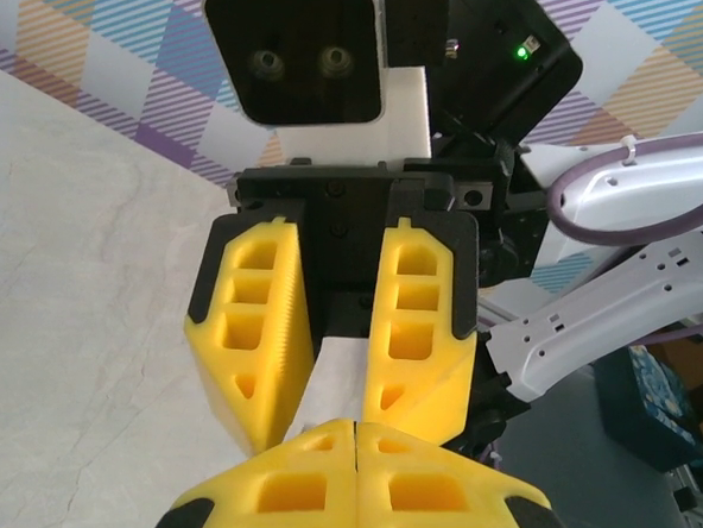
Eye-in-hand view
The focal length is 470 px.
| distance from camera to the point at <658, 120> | 60.3 centimeters |
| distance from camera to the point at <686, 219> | 27.8 centimeters |
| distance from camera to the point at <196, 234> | 56.2 centimeters |
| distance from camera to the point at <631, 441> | 71.6 centimeters |
